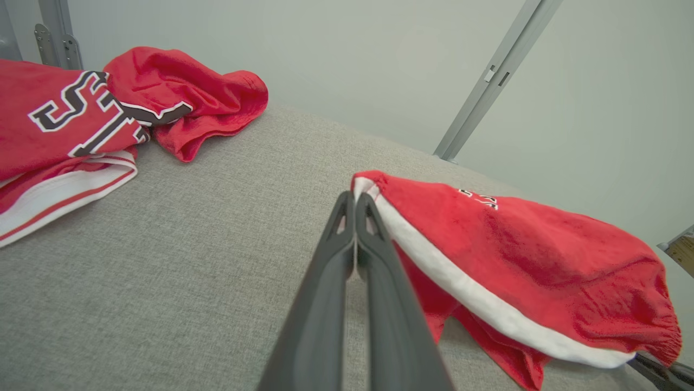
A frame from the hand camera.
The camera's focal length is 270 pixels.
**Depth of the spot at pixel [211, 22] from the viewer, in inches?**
18.0 in.

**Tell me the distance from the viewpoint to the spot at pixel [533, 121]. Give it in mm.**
637 mm.

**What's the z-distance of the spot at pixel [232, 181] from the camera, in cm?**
21.0 cm.

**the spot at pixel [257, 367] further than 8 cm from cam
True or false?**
True.

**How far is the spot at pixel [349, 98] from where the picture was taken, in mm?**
582 mm.

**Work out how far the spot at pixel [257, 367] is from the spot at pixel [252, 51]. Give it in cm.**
52.6 cm.

